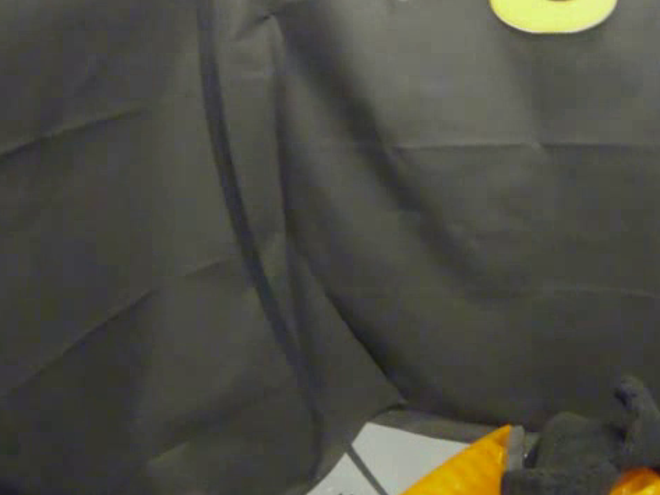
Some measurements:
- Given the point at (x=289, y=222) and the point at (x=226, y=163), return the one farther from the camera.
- The point at (x=289, y=222)
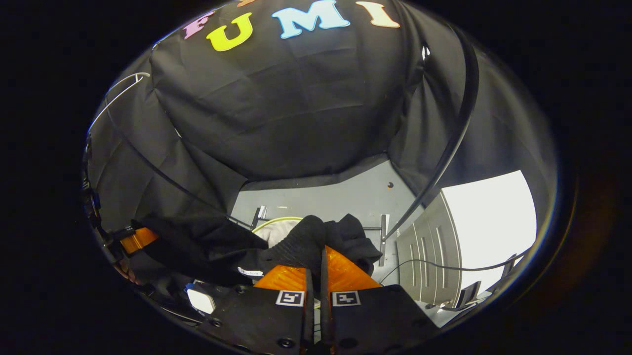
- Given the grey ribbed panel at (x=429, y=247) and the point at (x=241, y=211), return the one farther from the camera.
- The point at (x=241, y=211)
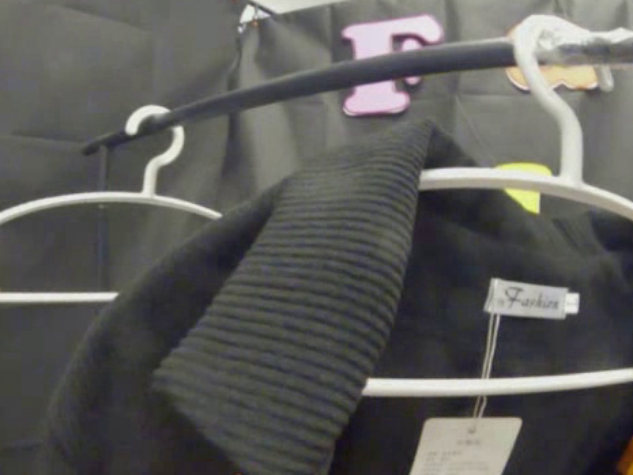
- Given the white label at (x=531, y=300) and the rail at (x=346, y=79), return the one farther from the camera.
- The rail
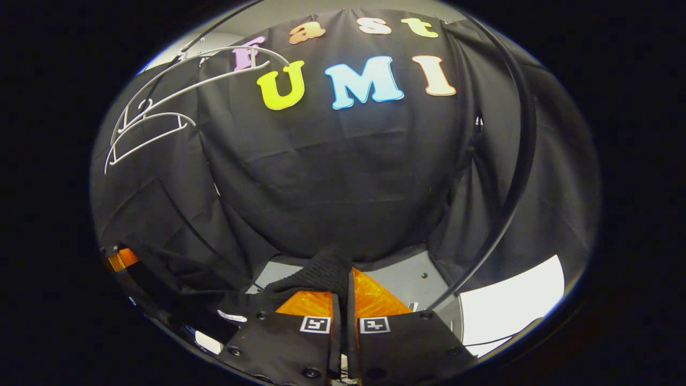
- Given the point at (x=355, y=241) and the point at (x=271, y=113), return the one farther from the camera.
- The point at (x=355, y=241)
